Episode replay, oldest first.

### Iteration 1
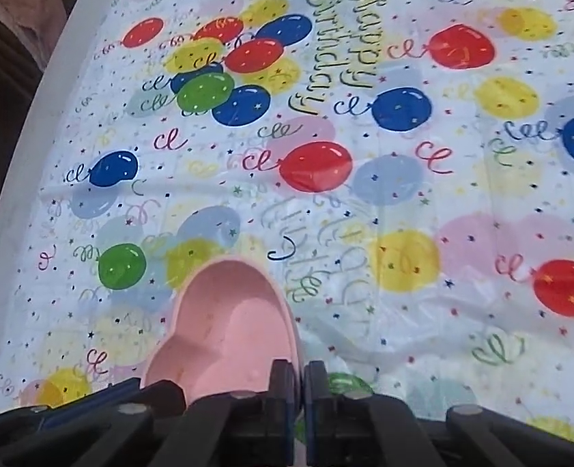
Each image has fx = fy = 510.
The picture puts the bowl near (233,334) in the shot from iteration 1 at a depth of 16.9 centimeters.
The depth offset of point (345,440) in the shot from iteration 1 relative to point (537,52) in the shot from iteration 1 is -23.4 centimeters.

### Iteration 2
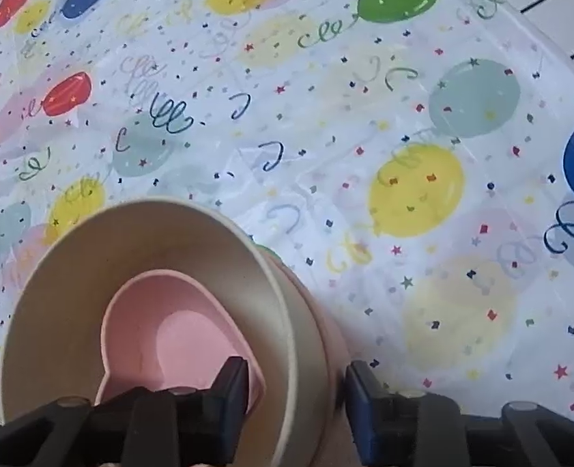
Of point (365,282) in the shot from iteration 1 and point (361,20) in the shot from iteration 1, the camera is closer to point (365,282) in the shot from iteration 1.
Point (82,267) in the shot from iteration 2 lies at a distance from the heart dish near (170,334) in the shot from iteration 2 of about 3.8 centimeters.
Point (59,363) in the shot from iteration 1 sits 34.6 centimeters from the camera.
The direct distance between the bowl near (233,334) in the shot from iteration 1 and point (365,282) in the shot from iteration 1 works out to 14.4 centimeters.
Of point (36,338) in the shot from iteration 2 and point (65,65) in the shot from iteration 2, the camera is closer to point (36,338) in the shot from iteration 2.
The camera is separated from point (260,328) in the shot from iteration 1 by 16.5 centimeters.
